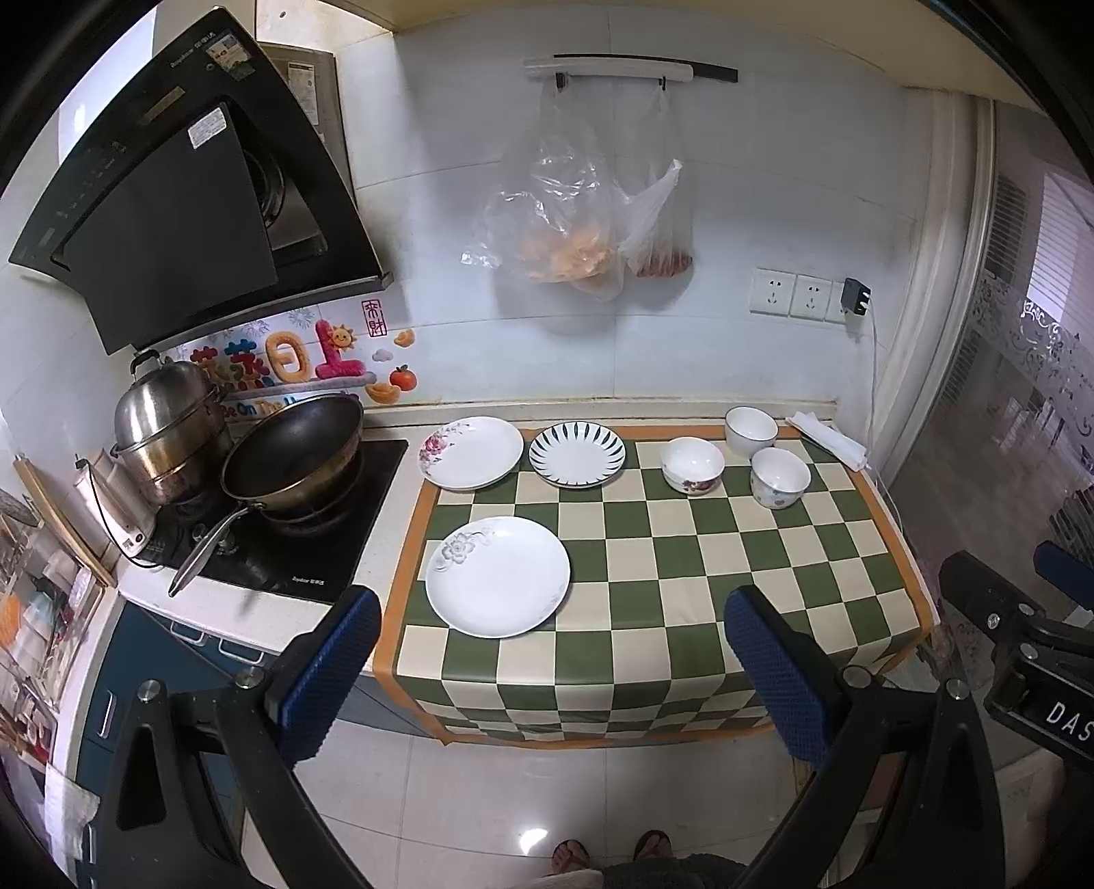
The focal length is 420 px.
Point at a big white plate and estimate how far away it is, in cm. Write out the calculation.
Position in the image: (498, 576)
Opposite edges: (427, 593), (569, 562)
Apparent size = sqrt((569 - 427)^2 + (593 - 562)^2) = 145 px
Actual size ≈ 21.2 cm
Depth = focal length * actual size / apparent size = 420 * 21.2 / 145 = 61.4 cm
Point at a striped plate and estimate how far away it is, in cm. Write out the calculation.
Position in the image: (576, 455)
Opposite edges: (528, 454), (625, 454)
Apparent size = 625 - 528 = 97 px
Actual size ≈ 17.9 cm
Depth = focal length * actual size / apparent size = 420 * 17.9 / 97 = 77.5 cm
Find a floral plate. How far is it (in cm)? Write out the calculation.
Position in the image: (470, 453)
Opposite edges: (420, 469), (523, 438)
Apparent size = sqrt((523 - 420)^2 + (469 - 438)^2) = 108 px
Actual size ≈ 20.8 cm
Depth = focal length * actual size / apparent size = 420 * 20.8 / 108 = 80.9 cm
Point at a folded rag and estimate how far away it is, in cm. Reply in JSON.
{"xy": [826, 438], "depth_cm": 77.2}
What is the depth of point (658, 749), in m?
1.000
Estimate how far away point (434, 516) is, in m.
0.706
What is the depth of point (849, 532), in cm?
61.4
